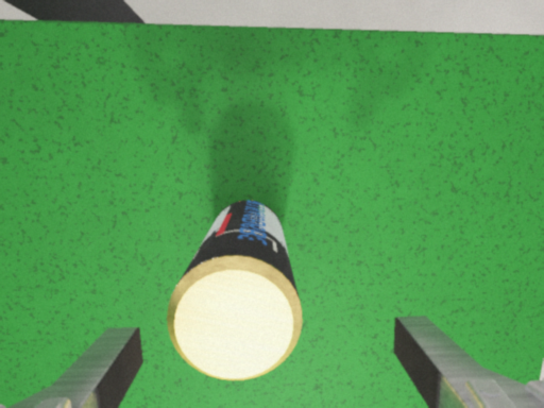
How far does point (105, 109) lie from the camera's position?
9.31 inches

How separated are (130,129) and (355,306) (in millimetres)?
224

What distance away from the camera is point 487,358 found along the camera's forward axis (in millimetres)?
284

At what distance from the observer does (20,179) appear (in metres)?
0.243

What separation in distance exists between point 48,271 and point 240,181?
0.549 ft

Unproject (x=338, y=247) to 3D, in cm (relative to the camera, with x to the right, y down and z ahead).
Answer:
(5.3, 3.4, 26.1)

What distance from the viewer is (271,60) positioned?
23.4cm

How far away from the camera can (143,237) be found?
0.254 m

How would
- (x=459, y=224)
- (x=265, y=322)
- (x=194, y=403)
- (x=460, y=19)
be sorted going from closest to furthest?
(x=265, y=322)
(x=459, y=224)
(x=194, y=403)
(x=460, y=19)

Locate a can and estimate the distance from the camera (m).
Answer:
[237, 298], 0.123 m

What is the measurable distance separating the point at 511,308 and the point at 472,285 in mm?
42

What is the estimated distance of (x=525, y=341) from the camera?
0.926ft

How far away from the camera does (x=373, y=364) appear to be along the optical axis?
281 mm

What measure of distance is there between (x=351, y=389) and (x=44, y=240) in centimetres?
28.0

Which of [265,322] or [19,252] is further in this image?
[19,252]

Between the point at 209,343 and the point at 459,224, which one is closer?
the point at 209,343

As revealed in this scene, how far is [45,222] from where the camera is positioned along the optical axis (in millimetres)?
250

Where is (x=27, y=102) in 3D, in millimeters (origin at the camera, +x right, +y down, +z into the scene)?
(-175, -72, 234)
